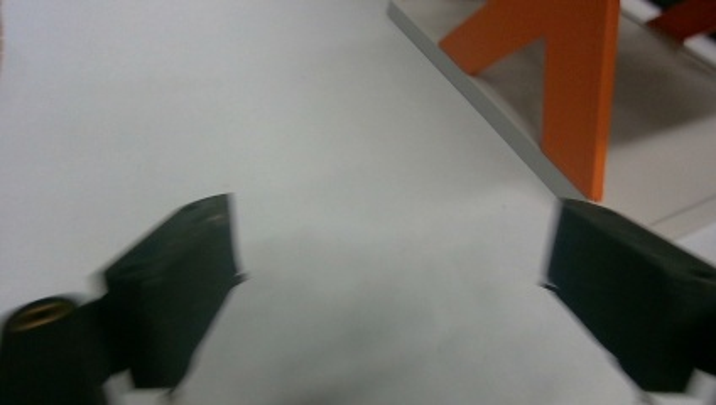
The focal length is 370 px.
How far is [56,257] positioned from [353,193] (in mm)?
121

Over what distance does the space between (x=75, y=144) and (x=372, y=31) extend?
0.207 meters

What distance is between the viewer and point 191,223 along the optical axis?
0.076m

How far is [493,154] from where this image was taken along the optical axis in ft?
0.681

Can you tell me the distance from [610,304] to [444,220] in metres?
0.099

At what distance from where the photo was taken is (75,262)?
13.7 cm

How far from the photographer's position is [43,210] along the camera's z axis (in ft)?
0.489

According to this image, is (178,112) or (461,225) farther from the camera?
(178,112)

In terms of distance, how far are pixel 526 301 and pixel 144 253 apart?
0.143m

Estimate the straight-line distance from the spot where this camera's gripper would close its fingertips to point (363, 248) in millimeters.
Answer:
47

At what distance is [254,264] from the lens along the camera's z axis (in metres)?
0.147

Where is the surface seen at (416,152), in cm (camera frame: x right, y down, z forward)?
(3.2, -2.7, 20.1)

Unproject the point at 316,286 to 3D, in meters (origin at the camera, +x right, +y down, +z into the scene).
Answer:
(-0.016, 0.033, 0.145)

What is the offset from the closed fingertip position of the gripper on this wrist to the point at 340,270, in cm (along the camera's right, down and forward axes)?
(-1.7, 2.0, 3.7)

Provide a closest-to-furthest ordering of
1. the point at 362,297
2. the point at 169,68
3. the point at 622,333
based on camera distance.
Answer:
the point at 622,333, the point at 362,297, the point at 169,68

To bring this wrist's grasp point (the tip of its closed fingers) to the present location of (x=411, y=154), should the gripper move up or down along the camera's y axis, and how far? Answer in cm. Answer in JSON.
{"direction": "up", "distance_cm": 3.4}

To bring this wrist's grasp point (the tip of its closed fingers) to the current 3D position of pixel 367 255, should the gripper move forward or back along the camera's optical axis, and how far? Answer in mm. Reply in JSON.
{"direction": "forward", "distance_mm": 43}

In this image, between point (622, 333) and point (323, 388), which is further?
point (323, 388)

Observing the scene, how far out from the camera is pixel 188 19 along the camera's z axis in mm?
253

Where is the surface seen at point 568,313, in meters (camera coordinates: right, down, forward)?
(0.087, 0.046, 0.151)

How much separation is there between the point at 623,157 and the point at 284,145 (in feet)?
0.636

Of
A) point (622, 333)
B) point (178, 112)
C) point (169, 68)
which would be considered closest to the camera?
point (622, 333)

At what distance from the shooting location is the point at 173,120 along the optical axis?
191 mm

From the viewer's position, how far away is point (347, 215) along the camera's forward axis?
0.168 meters

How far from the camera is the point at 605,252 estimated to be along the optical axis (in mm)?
78

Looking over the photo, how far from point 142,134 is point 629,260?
0.200 meters

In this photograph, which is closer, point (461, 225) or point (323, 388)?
point (323, 388)
